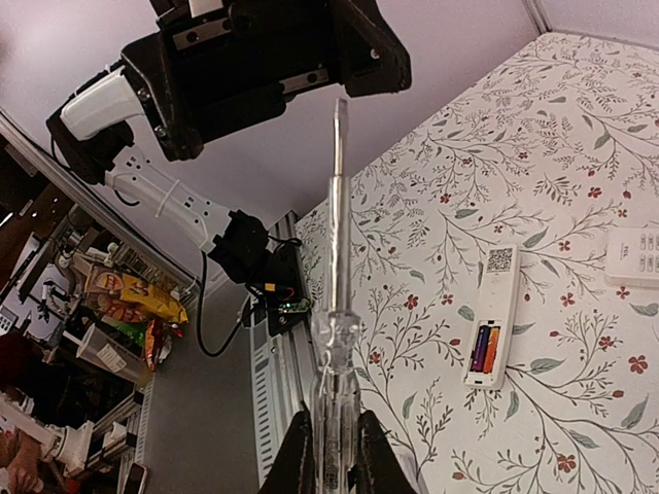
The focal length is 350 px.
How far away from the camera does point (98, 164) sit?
0.394 m

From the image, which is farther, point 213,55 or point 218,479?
point 218,479

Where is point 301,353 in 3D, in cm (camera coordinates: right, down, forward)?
(-4.1, 14.6, 46.0)

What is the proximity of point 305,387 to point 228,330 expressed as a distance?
0.845ft

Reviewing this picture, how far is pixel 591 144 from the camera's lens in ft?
1.129

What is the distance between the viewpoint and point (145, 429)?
1.937 feet

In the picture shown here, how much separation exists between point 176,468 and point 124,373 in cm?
31.5

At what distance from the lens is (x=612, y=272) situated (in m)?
0.240

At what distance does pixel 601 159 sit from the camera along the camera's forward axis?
323mm

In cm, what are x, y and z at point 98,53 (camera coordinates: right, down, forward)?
(-43.8, -36.2, 49.3)

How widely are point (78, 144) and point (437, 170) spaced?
51.8 centimetres

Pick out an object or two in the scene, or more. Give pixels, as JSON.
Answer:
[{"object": "clear-handled screwdriver", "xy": [336, 308]}]

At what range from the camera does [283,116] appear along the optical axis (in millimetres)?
636

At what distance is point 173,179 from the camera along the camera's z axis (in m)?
0.464

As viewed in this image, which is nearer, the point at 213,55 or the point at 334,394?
the point at 334,394

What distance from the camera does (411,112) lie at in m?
0.676

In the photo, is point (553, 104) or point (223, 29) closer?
point (223, 29)

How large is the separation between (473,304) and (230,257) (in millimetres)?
330
